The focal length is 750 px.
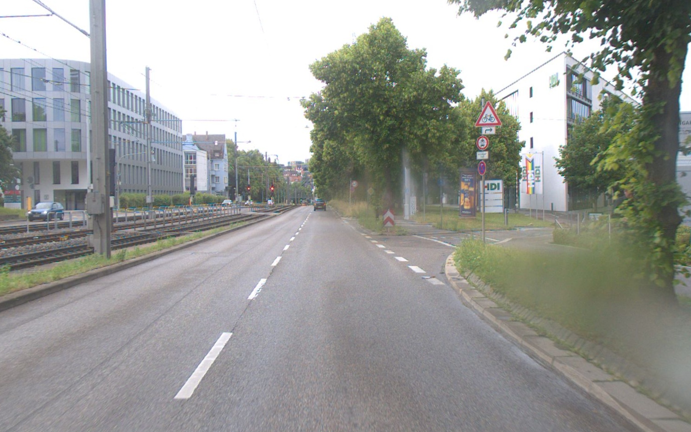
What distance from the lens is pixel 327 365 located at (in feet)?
23.7

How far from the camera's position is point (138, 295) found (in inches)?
481

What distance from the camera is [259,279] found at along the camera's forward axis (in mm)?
14720

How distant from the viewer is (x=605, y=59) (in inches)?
332

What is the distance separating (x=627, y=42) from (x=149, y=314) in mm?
6993

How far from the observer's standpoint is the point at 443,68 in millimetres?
37091

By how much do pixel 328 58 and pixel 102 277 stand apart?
933 inches

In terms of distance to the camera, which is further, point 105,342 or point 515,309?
point 515,309

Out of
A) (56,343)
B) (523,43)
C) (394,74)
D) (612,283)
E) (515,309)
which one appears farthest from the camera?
(394,74)

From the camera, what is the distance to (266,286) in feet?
44.1

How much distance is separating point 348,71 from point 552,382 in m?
31.2

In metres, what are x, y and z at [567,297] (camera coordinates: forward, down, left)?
(9.99, 1.03, -2.96)

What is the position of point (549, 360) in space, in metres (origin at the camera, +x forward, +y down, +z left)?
(7.56, 1.39, -2.06)

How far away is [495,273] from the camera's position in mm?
12841

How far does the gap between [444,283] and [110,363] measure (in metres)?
8.29

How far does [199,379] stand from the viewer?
21.9 ft

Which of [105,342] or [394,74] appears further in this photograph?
[394,74]

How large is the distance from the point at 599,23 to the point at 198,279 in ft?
30.0

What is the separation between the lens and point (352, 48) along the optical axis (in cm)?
3667

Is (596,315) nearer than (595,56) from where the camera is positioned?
Yes

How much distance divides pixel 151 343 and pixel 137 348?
1.29 ft

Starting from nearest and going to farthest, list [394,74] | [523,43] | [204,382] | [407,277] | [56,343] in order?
[204,382], [56,343], [523,43], [407,277], [394,74]

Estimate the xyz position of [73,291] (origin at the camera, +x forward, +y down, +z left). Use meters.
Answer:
(12.73, 1.23, 4.64)
